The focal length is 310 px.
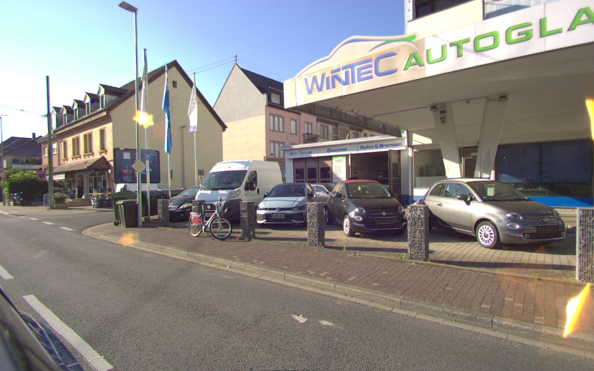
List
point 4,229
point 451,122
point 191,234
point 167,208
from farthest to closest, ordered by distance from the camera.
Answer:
point 4,229, point 167,208, point 451,122, point 191,234

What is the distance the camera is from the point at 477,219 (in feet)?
22.6

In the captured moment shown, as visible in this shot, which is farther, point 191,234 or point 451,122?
point 451,122

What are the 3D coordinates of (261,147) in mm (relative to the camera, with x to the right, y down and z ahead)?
(-3941, -4588, 39292)

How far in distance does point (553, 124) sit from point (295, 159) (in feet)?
47.9

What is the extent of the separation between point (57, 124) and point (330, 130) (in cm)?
3681

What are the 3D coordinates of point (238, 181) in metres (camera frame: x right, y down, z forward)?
(-2.25, -0.14, 12.90)

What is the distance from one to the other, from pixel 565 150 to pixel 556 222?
30.3 ft

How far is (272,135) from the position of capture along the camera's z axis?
3991cm

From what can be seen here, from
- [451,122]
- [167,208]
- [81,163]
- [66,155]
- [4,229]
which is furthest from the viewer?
[66,155]

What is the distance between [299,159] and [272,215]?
1308cm

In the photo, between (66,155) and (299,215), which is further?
(66,155)

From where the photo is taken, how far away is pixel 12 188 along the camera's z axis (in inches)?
1210

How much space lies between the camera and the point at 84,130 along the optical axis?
95.1 feet

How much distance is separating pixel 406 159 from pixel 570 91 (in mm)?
8637

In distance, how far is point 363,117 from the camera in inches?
508

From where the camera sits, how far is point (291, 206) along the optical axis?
9.83m

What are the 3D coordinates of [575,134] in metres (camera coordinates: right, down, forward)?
(11.55, -2.01, 12.58)

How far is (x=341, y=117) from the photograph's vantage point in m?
11.1

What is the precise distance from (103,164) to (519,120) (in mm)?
28141

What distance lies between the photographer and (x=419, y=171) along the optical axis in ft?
57.0

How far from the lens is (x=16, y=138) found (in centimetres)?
6087

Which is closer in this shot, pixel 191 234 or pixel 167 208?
pixel 191 234
